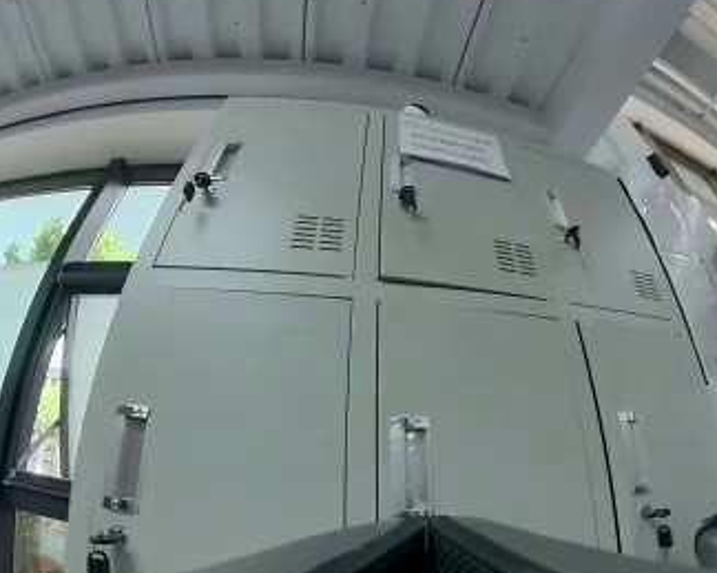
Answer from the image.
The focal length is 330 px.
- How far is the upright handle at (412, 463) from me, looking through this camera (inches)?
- ~11.5in
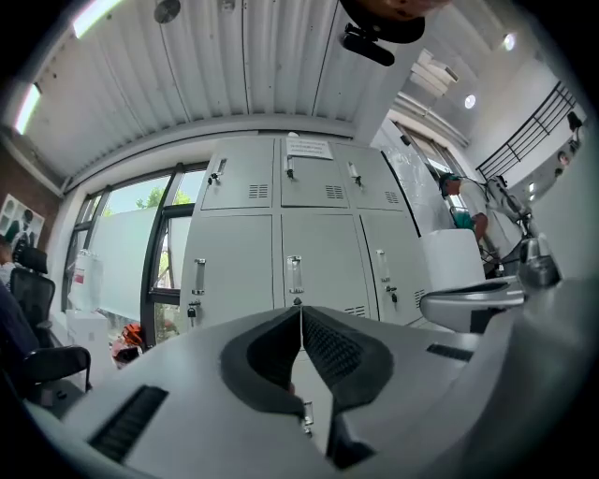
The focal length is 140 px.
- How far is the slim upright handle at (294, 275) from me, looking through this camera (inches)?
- ~15.5in
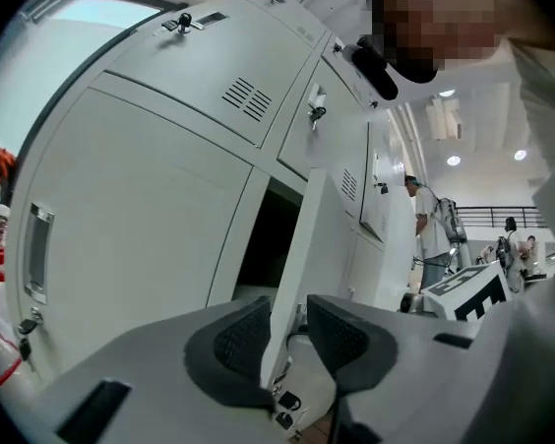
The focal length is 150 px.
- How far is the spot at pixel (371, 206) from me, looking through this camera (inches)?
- ~15.5in
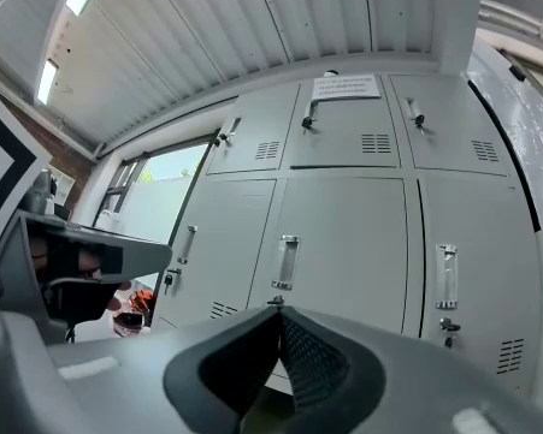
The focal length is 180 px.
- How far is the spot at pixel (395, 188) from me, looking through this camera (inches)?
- ~12.4in
